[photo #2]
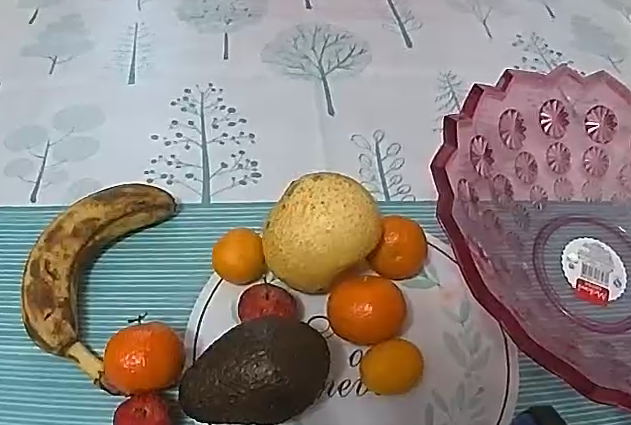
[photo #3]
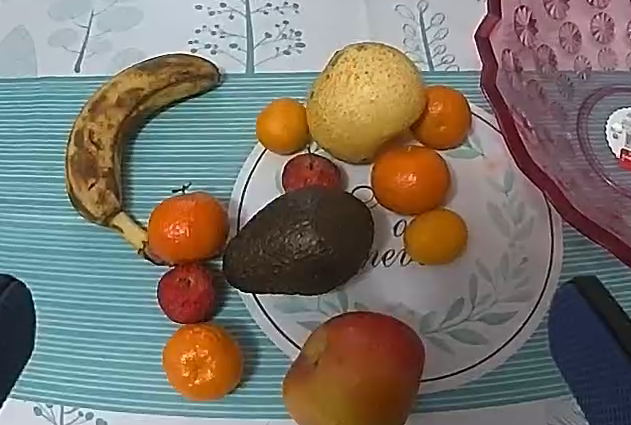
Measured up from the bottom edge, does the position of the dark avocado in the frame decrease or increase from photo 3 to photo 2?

Decrease.

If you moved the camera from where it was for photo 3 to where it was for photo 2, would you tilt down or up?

Up.

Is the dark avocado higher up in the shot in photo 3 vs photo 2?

Yes.

